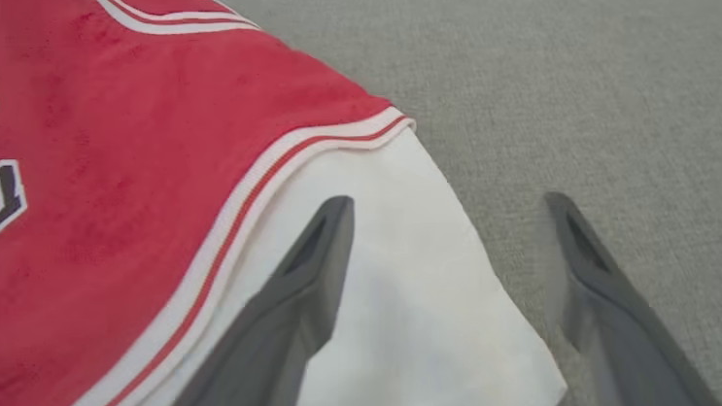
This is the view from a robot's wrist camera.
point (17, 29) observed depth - 0.242 metres.
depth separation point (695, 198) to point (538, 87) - 0.050 metres.
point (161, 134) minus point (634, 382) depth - 0.151 metres.
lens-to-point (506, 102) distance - 0.215 metres.
